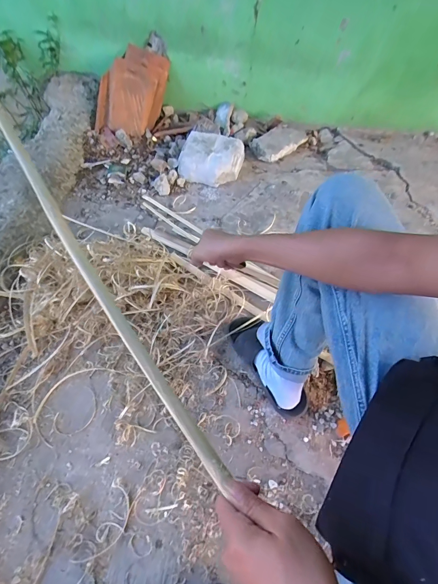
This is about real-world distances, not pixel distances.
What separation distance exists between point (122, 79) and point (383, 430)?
4.738 feet

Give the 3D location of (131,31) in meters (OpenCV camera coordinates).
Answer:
(-0.379, -1.125, 1.317)

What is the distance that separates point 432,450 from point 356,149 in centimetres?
132.8

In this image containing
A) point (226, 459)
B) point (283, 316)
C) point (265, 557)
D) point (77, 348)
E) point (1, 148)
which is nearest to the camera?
point (265, 557)

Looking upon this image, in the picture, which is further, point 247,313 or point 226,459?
point 247,313

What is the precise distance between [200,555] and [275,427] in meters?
0.286

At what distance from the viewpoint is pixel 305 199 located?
115.8cm

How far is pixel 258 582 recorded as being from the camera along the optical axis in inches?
9.00

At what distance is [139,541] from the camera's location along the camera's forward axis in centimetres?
61.2

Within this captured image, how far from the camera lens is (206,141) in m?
1.226

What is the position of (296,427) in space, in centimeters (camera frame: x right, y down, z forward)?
(18.2, 31.8, 71.7)

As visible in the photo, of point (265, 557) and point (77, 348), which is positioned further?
point (77, 348)

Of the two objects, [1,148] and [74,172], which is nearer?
[74,172]

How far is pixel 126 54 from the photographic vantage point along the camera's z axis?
124.9 cm

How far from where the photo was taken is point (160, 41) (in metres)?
1.303

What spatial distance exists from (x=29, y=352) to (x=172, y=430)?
0.442m

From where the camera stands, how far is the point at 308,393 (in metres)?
0.768

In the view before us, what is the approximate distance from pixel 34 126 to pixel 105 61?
1.682ft

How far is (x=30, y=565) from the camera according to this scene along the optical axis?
23.24 inches

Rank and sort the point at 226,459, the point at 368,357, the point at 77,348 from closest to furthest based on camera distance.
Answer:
the point at 368,357 < the point at 226,459 < the point at 77,348

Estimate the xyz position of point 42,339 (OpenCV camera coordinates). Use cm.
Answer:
(-48.6, 13.2, 83.9)

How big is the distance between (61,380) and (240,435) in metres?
0.477

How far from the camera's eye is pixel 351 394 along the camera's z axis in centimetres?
43.4
